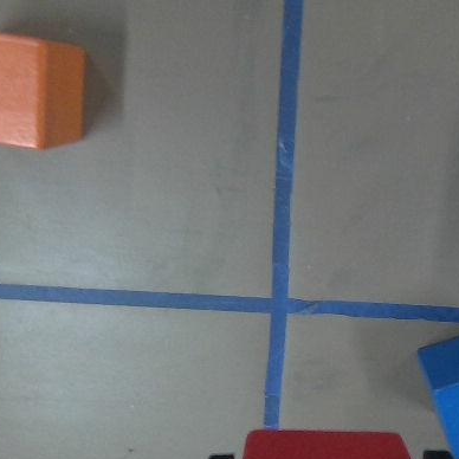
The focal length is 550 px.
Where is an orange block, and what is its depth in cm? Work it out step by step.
Pixel: (10, 89)
Edges: (0, 142), (17, 36)
Size in pixels = sqrt((17 - 0)^2 + (142 - 36)^2) = 107 px
Physical size: about 4.8 cm
Depth = focal length * physical size / size in pixels = 550 * 4.8 / 107 = 24.7 cm
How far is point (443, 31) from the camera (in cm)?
28.1
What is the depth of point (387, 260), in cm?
32.2
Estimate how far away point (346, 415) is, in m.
0.36
